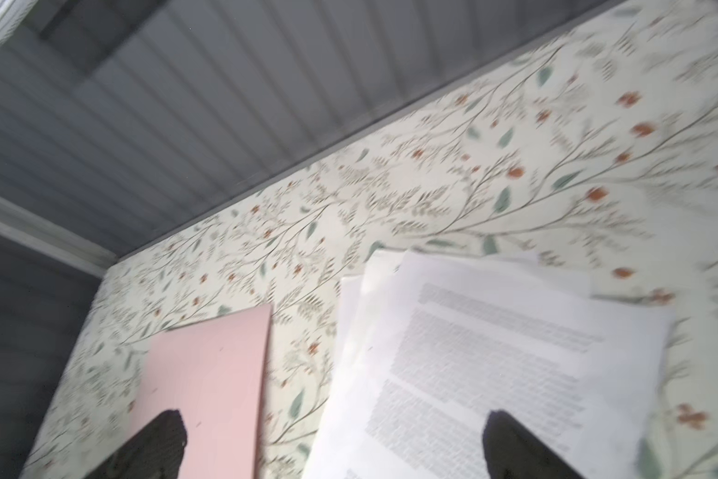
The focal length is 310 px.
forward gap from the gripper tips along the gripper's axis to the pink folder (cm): 27
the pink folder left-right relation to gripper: left
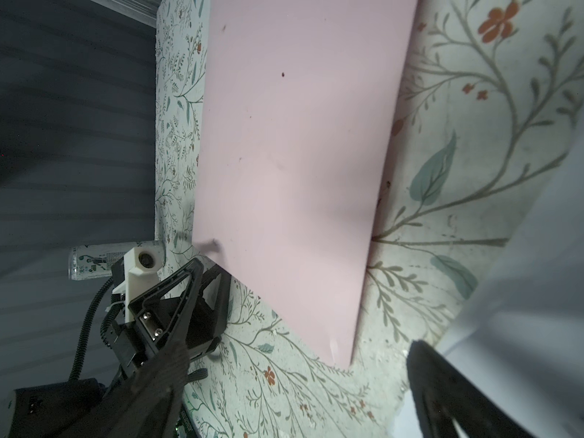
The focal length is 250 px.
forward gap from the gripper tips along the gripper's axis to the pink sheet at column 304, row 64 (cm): 13
